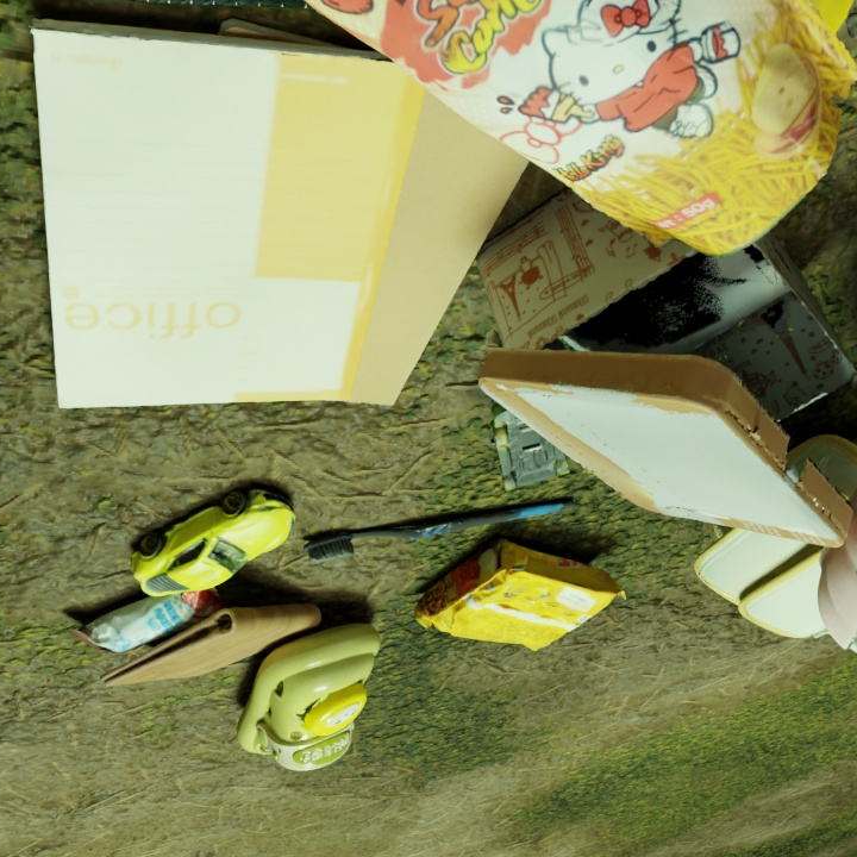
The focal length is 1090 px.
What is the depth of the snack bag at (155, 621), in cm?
70.9
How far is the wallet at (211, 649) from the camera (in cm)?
74.3
